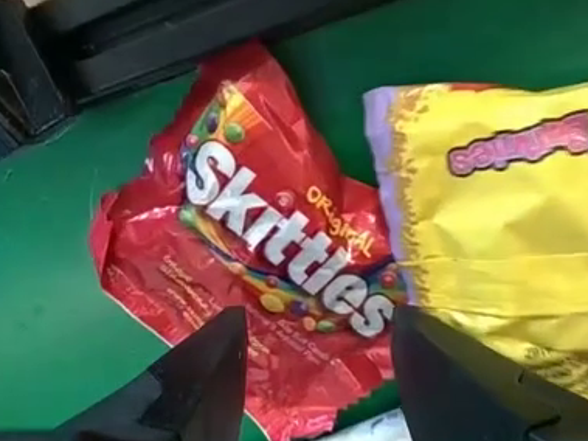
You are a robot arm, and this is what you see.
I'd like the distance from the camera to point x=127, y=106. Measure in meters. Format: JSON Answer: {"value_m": 0.119}
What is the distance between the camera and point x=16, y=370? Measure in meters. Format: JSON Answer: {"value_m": 0.150}
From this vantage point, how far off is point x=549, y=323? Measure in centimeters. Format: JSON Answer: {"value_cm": 9.1}
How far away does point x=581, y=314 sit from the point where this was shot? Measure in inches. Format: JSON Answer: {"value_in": 3.5}
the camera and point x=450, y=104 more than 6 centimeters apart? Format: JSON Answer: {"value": true}
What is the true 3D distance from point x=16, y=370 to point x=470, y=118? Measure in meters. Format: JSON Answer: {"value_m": 0.146}
